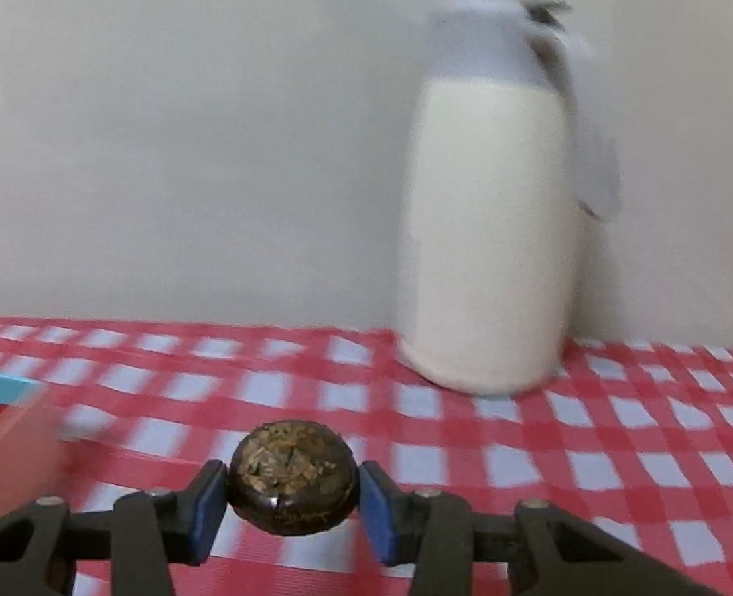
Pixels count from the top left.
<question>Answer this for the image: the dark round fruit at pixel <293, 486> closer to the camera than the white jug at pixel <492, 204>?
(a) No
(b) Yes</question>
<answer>b</answer>
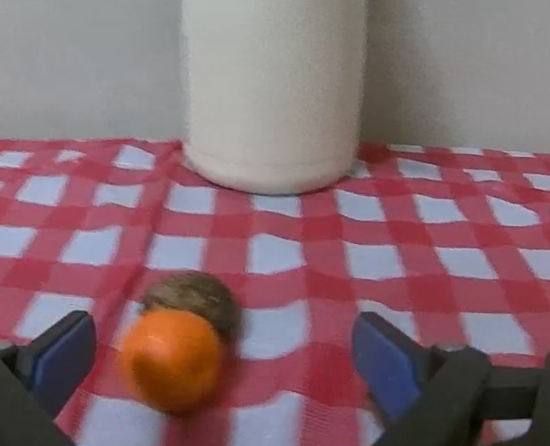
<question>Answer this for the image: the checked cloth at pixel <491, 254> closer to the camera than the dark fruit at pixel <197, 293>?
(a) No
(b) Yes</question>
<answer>a</answer>
